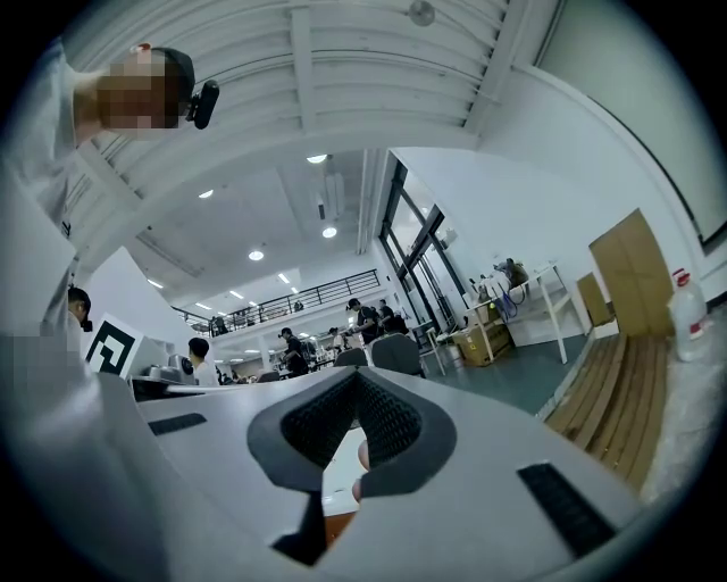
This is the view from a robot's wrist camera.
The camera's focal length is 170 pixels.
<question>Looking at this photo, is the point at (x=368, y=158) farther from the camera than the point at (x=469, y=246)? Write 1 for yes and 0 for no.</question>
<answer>1</answer>
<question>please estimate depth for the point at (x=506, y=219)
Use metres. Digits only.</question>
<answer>1.62</answer>
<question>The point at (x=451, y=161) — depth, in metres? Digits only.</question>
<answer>2.06</answer>
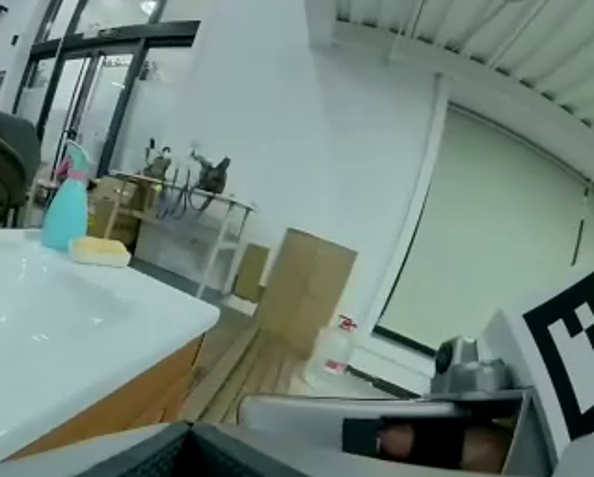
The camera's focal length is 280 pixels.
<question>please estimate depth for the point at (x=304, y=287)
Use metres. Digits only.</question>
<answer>2.40</answer>
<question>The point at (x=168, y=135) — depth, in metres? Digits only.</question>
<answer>2.53</answer>
